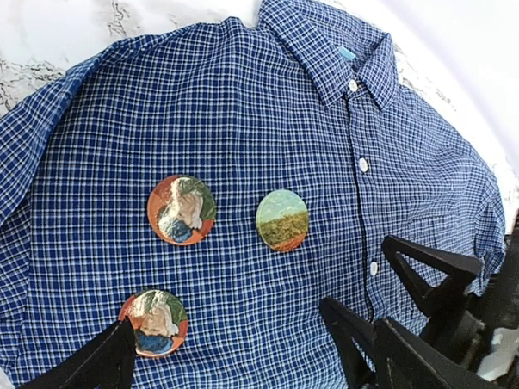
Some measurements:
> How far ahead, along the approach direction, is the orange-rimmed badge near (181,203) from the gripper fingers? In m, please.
0.092
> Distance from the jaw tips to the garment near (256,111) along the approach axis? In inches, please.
5.9
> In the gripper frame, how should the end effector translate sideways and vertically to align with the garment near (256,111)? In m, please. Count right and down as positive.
+0.002, -0.051
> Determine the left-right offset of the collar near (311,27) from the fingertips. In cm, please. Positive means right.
+5.2
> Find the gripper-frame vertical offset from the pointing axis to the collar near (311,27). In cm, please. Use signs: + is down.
-12.1
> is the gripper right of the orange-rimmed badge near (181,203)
Yep
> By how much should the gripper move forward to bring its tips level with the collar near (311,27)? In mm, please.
203
